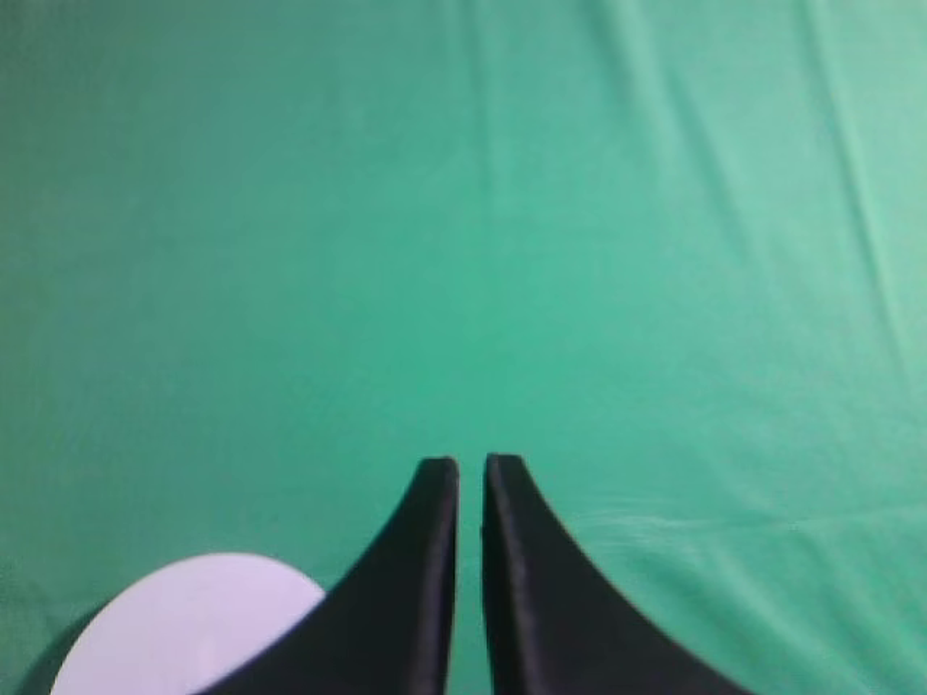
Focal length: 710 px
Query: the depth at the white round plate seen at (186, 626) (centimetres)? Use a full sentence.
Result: Seen from the camera, the white round plate seen at (186, 626) lies at a depth of 29.1 centimetres.
